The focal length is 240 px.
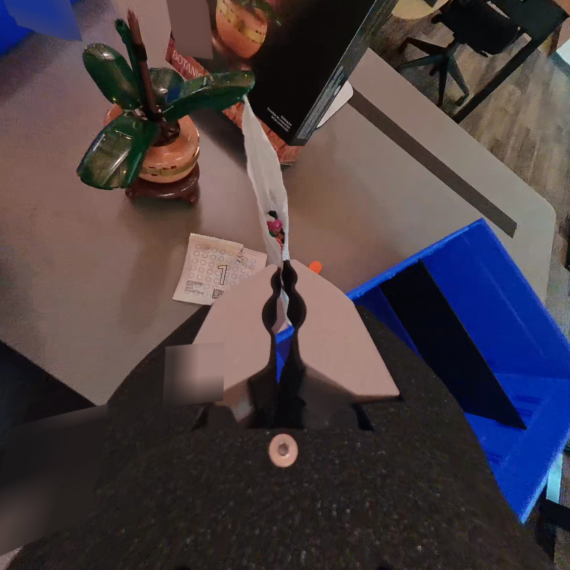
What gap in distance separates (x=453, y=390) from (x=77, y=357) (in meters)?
0.403

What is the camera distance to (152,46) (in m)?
0.336

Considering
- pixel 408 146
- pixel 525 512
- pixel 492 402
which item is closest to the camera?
pixel 525 512

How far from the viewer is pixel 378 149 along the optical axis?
417 millimetres

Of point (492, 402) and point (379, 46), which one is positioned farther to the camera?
point (379, 46)

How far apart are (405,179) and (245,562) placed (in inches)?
19.29

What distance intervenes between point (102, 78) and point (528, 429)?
496mm

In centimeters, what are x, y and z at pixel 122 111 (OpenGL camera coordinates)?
(-14.5, 15.5, -21.4)

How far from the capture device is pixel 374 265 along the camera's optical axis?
34.1 cm

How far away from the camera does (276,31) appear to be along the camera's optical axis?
23.8 cm

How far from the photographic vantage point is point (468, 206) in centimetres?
44.4

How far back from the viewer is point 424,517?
41 millimetres

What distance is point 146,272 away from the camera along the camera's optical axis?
0.822 feet

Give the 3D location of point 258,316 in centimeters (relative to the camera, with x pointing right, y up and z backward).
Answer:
(-1.0, -1.2, -8.9)

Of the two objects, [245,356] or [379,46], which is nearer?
[245,356]

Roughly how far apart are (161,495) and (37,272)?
0.279m

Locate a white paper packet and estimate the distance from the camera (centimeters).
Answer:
(266, 172), 11.8 centimeters

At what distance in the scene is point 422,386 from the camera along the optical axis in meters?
0.066
